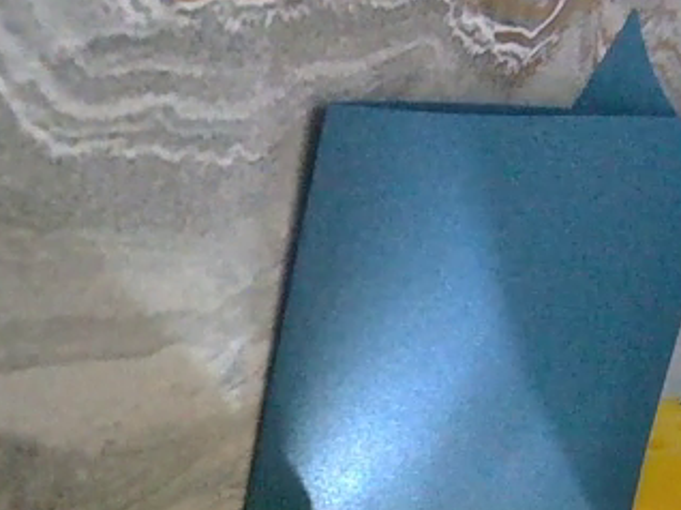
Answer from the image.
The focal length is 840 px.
Q1. Which is nearer to us in this shot, pixel [664, 125] or pixel [251, 238]?
A1. Pixel [251, 238] sits closer.

Q2. depth from camera for pixel [446, 373]
A2. Close to 9.8 centimetres.

Q3. nearer the camera? pixel [540, 504] or pixel [395, 384]
A3. Should be pixel [395, 384].

